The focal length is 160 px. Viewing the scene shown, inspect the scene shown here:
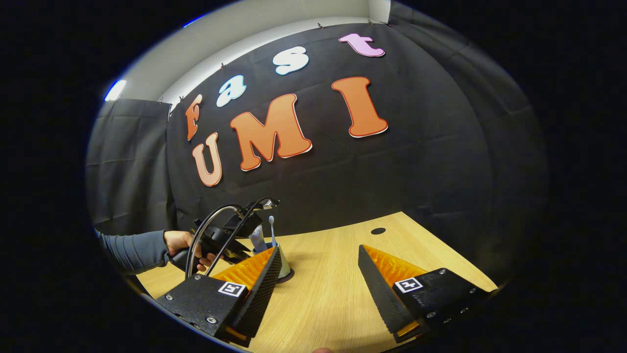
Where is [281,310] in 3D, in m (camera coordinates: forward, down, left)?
(0.261, 0.300, 0.064)

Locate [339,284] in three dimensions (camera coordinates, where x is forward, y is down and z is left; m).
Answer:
(0.327, 0.253, -0.070)

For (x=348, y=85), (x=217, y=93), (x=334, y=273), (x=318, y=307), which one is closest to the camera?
(x=318, y=307)

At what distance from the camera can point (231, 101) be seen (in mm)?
678

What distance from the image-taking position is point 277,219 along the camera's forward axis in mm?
735

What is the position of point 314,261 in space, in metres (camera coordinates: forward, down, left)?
(0.476, 0.253, -0.012)

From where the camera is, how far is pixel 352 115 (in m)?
0.57

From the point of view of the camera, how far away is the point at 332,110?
0.58 metres

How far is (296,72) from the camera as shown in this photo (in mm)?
568

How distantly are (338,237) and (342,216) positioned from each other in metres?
0.11

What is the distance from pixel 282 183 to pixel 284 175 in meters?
0.04

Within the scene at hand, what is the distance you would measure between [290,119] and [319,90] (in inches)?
7.70

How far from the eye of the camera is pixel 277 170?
0.68 meters

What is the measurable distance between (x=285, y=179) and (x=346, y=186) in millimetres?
256

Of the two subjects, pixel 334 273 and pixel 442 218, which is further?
pixel 442 218

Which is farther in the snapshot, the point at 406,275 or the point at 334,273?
the point at 334,273

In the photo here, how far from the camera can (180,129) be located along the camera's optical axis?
82.4 cm

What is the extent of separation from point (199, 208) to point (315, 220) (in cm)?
77.2

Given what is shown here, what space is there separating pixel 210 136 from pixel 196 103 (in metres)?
0.41

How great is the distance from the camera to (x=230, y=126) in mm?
704

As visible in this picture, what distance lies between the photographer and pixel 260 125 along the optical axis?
654mm

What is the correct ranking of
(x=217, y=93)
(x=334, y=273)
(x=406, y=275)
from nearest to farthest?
(x=406, y=275), (x=334, y=273), (x=217, y=93)

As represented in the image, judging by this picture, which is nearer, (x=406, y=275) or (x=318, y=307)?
(x=406, y=275)
